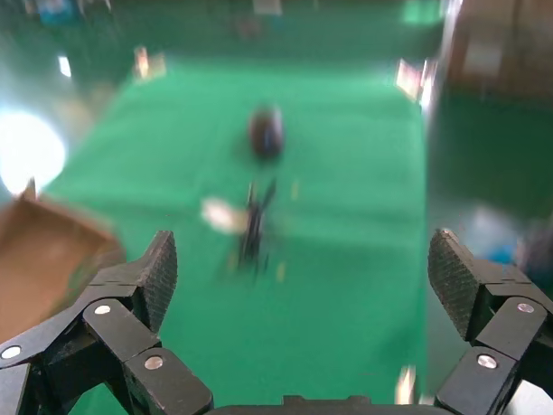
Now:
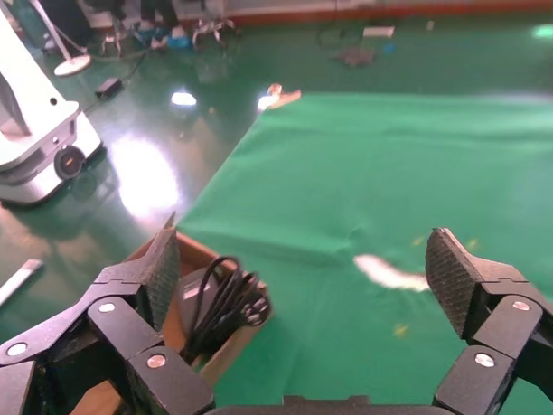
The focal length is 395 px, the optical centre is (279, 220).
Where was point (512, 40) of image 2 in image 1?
[385, 22]
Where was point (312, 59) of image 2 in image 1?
[203, 32]
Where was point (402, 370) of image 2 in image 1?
[230, 288]
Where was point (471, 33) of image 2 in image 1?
[350, 14]
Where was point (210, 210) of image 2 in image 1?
[75, 175]
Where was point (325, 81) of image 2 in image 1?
[216, 56]
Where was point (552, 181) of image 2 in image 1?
[360, 141]
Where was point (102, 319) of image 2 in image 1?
on the gripper
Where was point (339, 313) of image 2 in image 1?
[185, 252]
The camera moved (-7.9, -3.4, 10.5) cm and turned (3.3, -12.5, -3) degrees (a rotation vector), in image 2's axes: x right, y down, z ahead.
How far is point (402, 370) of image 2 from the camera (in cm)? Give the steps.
Same point in image 1: (230, 288)
Lens distortion: small
Without the rotation = (230, 288) rotated by (-3.3, 12.5, 3) degrees = (312, 311)
Shift in x = 312 - 402 = -90 px
Pixels from centre = 312 - 279 = 33 px
Depth = (focal length · move right - pixels from centre · move ahead) / shift = (395 · (-7.9) - 33 · 10.5) / (-90) = (-3120.5 - 346.5) / (-90) = -3467 / (-90) = 38.5 cm
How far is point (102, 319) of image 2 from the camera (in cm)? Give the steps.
Same point in image 1: it moves with the camera, so can't triangulate
Estimated depth ≈ 10.2 cm
